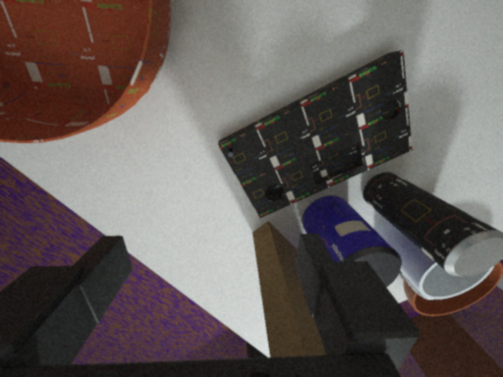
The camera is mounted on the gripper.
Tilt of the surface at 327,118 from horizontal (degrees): 0
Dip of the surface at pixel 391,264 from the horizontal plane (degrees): 0
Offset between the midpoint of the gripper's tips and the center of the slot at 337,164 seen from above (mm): 136
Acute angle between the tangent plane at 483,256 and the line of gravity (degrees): 90
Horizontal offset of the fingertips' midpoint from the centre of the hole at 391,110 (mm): 190
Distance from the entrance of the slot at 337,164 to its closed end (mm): 13
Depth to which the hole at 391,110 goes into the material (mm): 7
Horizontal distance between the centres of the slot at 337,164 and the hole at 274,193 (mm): 83
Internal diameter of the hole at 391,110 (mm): 22
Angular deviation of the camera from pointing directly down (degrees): 28
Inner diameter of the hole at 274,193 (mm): 24
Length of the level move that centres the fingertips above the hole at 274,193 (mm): 79
